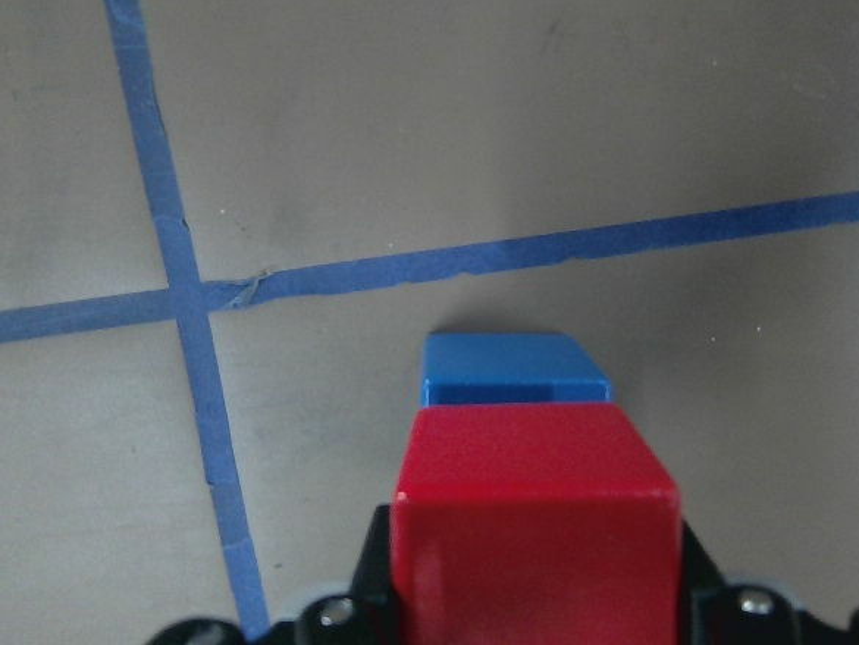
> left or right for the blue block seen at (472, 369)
left
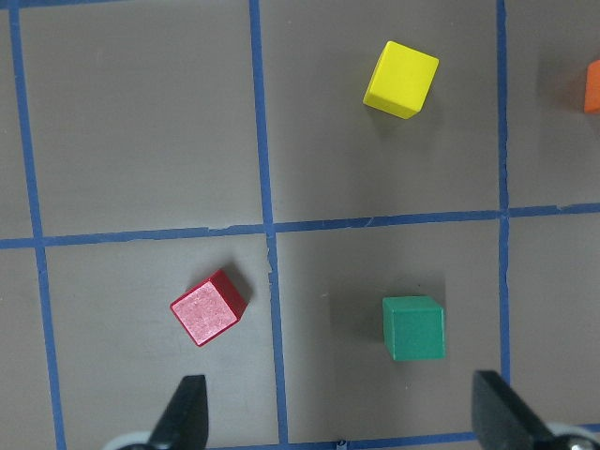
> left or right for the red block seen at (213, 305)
left
